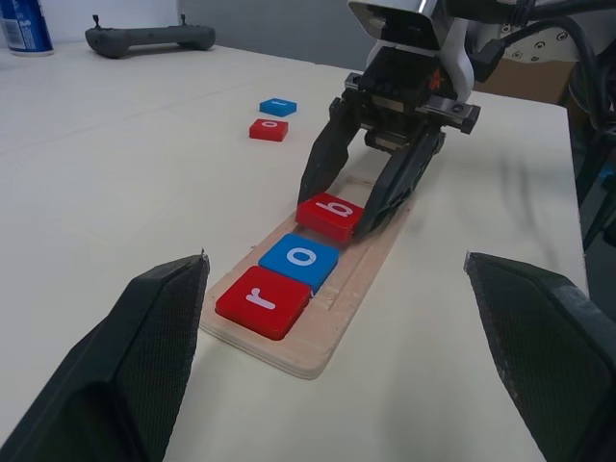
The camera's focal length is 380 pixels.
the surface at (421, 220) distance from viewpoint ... 24 centimeters
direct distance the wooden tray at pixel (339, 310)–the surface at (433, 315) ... 4 centimeters
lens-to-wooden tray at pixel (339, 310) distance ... 16 centimeters
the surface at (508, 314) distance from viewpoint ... 8 centimeters
